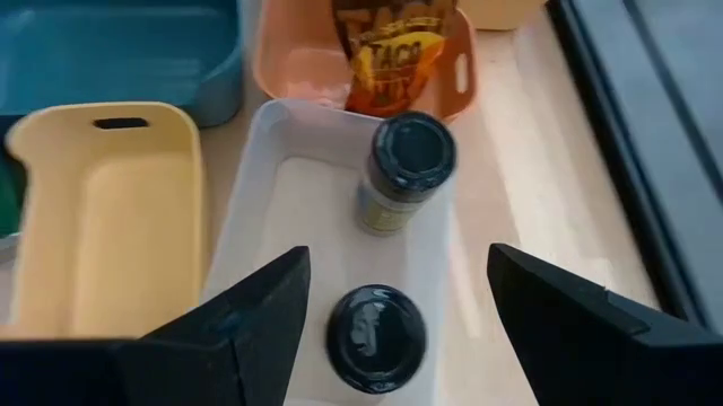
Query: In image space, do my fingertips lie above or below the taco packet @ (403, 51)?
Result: below
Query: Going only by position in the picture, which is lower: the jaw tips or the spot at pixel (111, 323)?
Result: the spot at pixel (111, 323)
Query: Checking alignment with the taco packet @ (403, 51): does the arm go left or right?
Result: right
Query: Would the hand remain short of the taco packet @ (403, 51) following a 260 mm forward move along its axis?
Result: no
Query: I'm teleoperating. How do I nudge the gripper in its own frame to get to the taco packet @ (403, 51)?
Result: right 15 mm, up 64 mm, forward 151 mm
